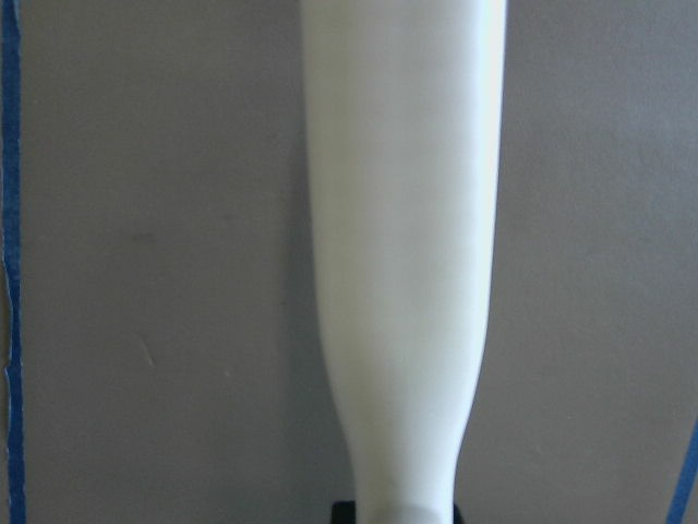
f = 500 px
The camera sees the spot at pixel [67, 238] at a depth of 28 cm.
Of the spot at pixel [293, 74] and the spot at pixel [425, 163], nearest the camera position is the spot at pixel [425, 163].
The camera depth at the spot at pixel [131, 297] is 28 cm.
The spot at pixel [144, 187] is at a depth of 27 cm.
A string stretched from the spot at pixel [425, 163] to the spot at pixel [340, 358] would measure 6 cm.
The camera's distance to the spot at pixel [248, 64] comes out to 26 cm.
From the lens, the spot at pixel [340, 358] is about 15 cm away.
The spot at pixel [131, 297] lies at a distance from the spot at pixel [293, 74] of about 15 cm.
